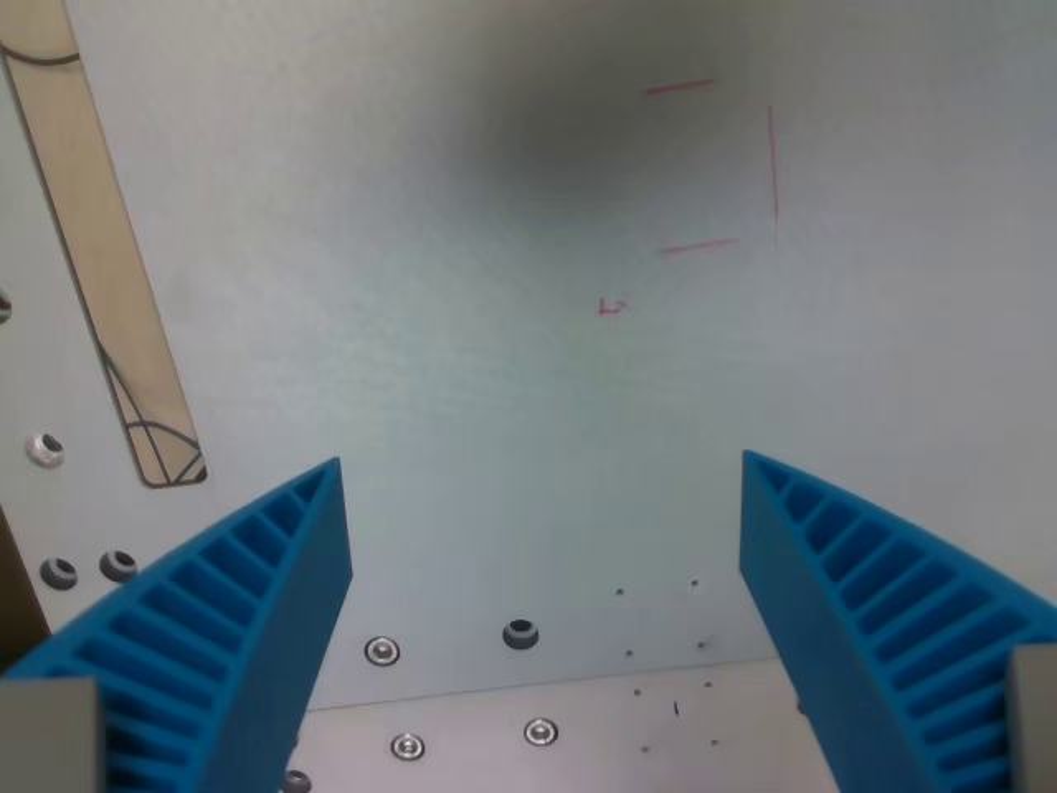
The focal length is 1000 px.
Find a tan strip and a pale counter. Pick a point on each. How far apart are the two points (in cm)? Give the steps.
Tan strip: pixel (99, 248), depth: about 51.4 cm
Pale counter: pixel (413, 331), depth: about 53.3 cm
Offset across the image: about 16.2 cm
Depth offset = 53.3 - 51.4 = 1.9 cm
Straight-line distance = sqrt(offset across the image^2 + depth offset^2) = sqrt(16.2^2 + 1.9^2) = 16.3 cm
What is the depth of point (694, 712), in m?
0.653
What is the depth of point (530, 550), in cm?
59.7
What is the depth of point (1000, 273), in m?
0.517
